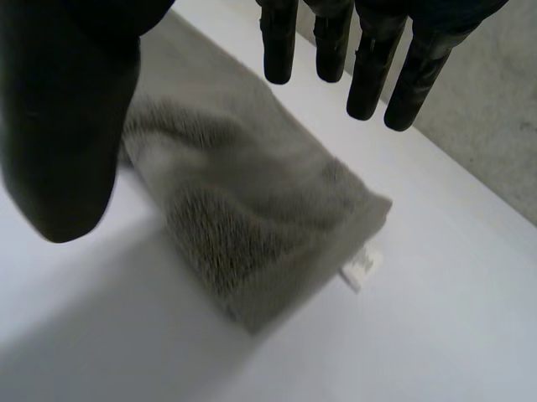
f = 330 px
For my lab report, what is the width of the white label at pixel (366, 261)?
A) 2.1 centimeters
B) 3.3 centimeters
A)

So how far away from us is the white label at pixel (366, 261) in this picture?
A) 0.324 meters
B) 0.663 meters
A)

